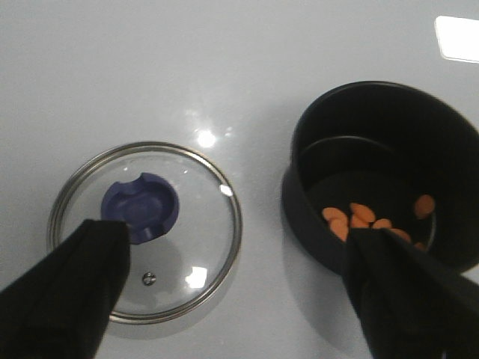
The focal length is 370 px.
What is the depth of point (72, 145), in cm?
37.7
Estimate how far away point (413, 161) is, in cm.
37.1
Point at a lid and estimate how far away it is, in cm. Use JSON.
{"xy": [177, 203], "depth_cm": 29.9}
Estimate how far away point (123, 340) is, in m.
0.30
